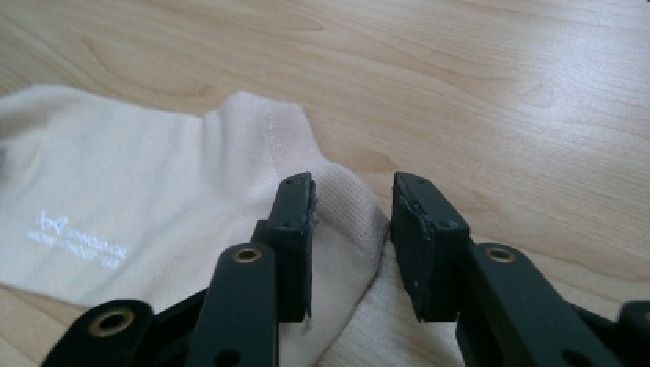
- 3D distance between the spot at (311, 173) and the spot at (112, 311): 6 centimetres.
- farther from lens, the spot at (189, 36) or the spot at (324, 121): The spot at (189, 36).
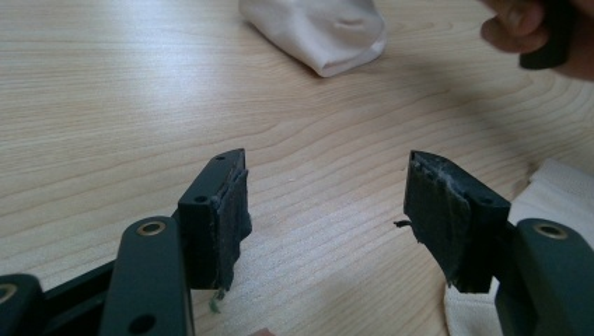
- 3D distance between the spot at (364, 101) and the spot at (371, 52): 6 centimetres.
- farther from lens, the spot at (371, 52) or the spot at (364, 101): The spot at (371, 52).
